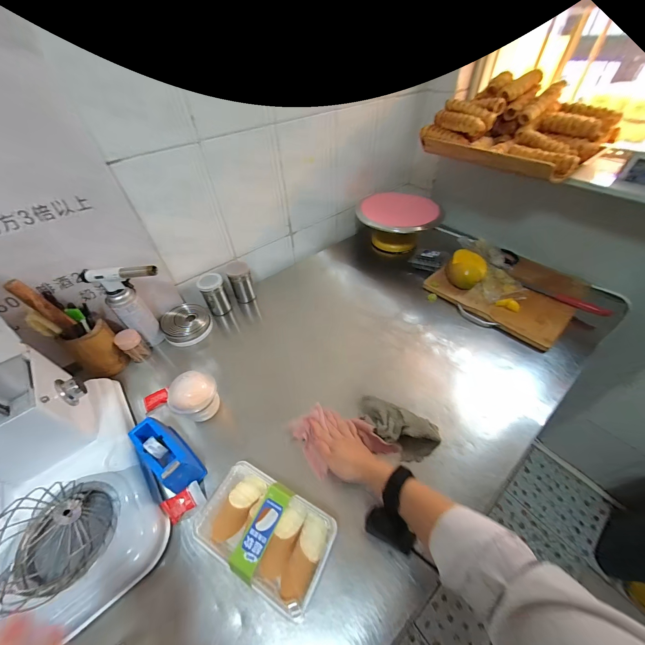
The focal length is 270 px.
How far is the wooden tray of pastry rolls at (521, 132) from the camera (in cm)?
70.6
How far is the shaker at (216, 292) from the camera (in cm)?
78.0
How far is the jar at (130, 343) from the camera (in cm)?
67.8
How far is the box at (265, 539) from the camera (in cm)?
43.5
